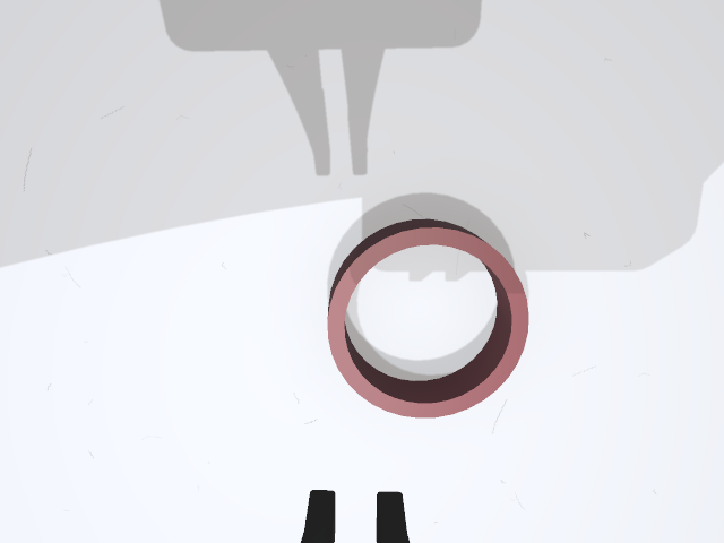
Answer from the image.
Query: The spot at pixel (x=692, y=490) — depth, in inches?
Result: ~12.0 inches.
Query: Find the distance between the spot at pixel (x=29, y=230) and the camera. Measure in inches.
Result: ~10.0 inches.
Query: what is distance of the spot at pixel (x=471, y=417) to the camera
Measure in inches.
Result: ~11.3 inches.
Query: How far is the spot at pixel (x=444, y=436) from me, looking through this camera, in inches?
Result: ~11.4 inches.
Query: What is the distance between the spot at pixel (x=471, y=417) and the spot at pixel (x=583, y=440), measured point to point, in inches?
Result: ~2.4 inches.
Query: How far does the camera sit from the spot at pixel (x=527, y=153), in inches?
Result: ~10.1 inches.
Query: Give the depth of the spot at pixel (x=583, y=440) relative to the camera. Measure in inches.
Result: ~11.6 inches.
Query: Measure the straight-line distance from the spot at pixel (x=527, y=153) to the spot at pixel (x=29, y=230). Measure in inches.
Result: ~9.3 inches.
